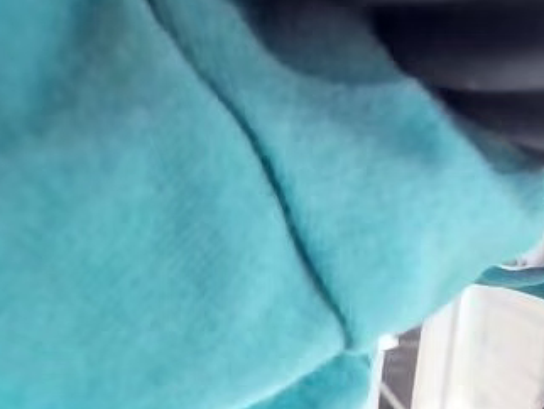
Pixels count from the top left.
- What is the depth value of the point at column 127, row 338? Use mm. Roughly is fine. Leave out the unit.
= 71
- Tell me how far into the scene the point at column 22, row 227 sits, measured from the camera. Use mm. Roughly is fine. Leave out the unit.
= 59
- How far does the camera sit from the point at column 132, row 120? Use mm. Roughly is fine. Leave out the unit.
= 61
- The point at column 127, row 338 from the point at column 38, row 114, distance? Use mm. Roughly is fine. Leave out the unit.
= 32
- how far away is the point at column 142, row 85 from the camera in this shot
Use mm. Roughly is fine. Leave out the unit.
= 61
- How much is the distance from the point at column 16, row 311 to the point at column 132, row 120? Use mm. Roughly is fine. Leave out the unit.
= 26
